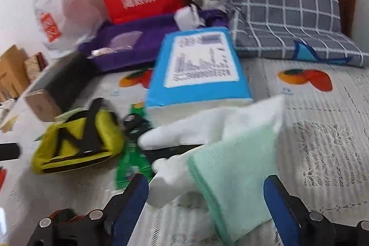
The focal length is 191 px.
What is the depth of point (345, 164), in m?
0.147
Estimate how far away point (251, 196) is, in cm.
12.2
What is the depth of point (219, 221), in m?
0.115
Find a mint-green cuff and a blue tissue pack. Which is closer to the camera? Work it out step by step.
Mint-green cuff: pixel (227, 164), depth ≈ 11.8 cm
Blue tissue pack: pixel (199, 68), depth ≈ 17.1 cm
Depths: 11.8 < 17.1
Answer: mint-green cuff
